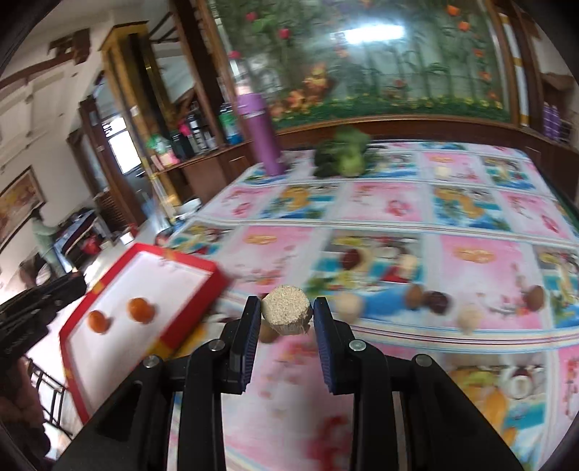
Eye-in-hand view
Q: Say which is nearer to the lens: the red-rimmed box near (x=109, y=326) or the spot at pixel (x=281, y=351). Format: JSON
A: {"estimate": "spot at pixel (x=281, y=351)"}
Q: Along the viewing direction, how far away is the spot at pixel (x=113, y=285) (inches)? Format: JSON
A: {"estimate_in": 12.9}
Q: the camera and the patterned tablecloth near (x=398, y=203) less than 20 inches apart? Format: JSON
A: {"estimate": true}
Q: How do the spot at pixel (x=458, y=205) and the spot at pixel (x=211, y=112) compare, which is closer to the camera? Format: JSON
A: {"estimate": "spot at pixel (x=458, y=205)"}
Q: Which is nearer to the camera, would you say: the spot at pixel (x=253, y=266) or the spot at pixel (x=420, y=350)? Format: JSON
A: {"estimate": "spot at pixel (x=420, y=350)"}
Q: What distance separates the red-rimmed box near (x=109, y=326) from the spot at pixel (x=281, y=351) (inches)? Format: JSON
A: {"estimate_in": 10.6}
Q: Depth of the spot at pixel (x=284, y=343) from the viewer (inches)? Format: JSON
A: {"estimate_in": 7.4}
